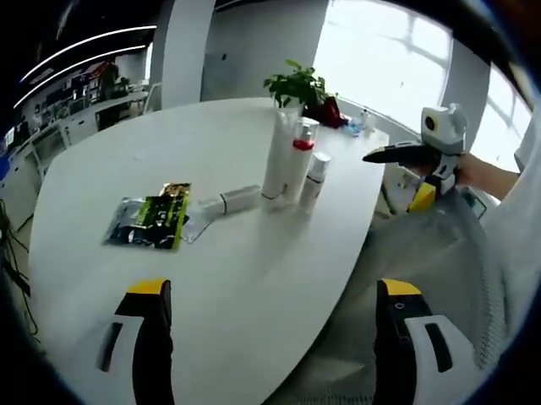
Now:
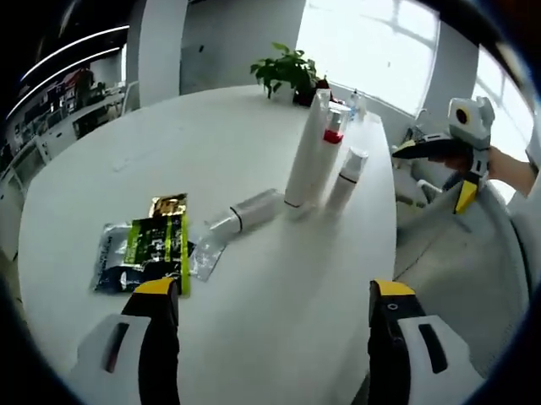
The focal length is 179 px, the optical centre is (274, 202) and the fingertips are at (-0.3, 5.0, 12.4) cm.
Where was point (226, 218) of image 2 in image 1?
[215, 201]
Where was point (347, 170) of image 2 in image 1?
[313, 172]
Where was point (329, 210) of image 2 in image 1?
[300, 206]
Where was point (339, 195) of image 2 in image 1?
[307, 193]
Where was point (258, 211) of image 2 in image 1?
[240, 199]
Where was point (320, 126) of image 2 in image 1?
[288, 135]
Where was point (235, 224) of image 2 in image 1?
[221, 206]
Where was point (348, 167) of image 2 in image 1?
[314, 170]
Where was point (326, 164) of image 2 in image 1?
[297, 168]
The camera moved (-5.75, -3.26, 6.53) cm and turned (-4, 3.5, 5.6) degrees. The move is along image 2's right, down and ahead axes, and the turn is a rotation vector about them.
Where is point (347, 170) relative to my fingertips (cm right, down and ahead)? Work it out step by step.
Match in image 1: (313, 172)
Lens distortion: too large to triangulate
Depth ≈ 22.3 cm
Right of the camera ≈ 9.8 cm
Down from the camera ≈ -4.3 cm
Offset = (right, down, depth) - fingertips = (9.8, -4.3, 22.3) - (-0.3, 5.0, 12.4) = (10.1, -9.3, 9.9) cm
Would closing now pinch that exact spot? no
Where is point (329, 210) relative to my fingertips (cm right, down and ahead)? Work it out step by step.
Match in image 1: (300, 206)
Lens distortion: small
With the camera's turn undone = (300, 206) rotated by (4, -3.5, -5.6) degrees = (289, 192)
Shift in x = 289 - 329 = -40 px
Pixels from centre = 289 - 274 = 15 px
Depth = (focal length × move right - pixels from centre × move ahead) / shift = (179 × (-5.75) - 15 × 6.53) / (-40) = (-1029.25 - 97.95) / (-40) = -1127.2 / (-40) = 28.2 cm
Right of the camera ≈ 8.9 cm
Down from the camera ≈ 1.3 cm
Offset = (right, down, depth) - fingertips = (8.9, 1.3, 28.2) - (-0.3, 5.0, 12.4) = (9.2, -3.7, 15.8) cm
Would closing now pinch that exact spot? no
